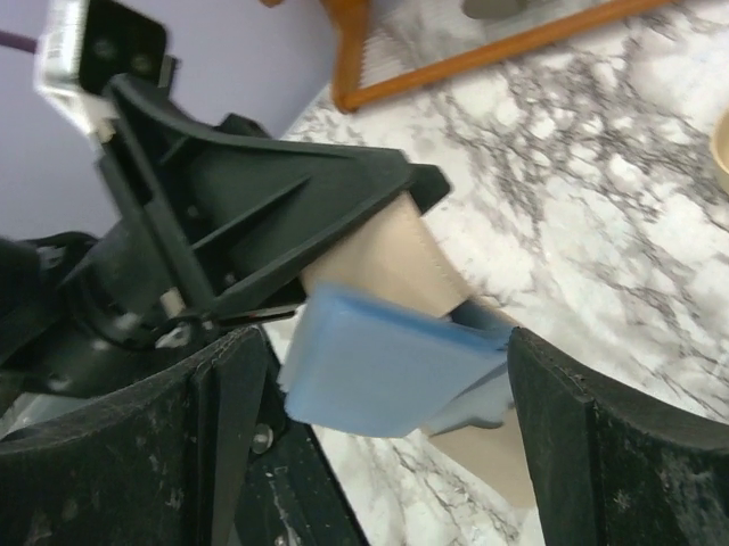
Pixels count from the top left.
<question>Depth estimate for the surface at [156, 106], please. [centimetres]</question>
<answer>~18.6 centimetres</answer>
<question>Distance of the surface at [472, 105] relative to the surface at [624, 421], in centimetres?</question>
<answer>~47.2 centimetres</answer>
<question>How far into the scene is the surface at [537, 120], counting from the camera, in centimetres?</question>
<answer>~44.8 centimetres</answer>
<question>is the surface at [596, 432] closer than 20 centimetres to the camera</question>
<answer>yes</answer>
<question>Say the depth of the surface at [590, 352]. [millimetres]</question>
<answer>~359 millimetres</answer>
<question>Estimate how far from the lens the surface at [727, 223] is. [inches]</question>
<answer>~13.0 inches</answer>
